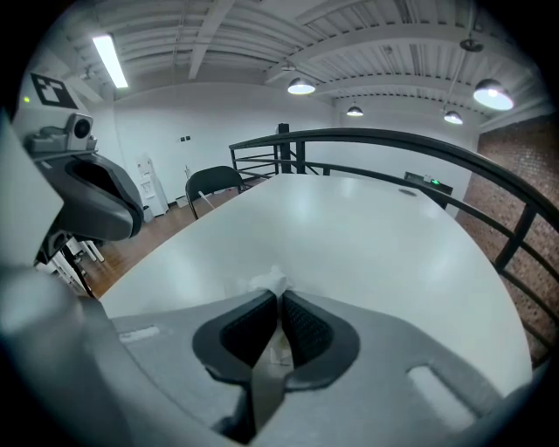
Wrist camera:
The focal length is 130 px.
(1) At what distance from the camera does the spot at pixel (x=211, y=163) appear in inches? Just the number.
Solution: 111.4
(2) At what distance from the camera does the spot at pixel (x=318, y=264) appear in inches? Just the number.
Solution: 6.0
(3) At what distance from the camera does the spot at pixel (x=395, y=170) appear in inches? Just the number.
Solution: 152.3
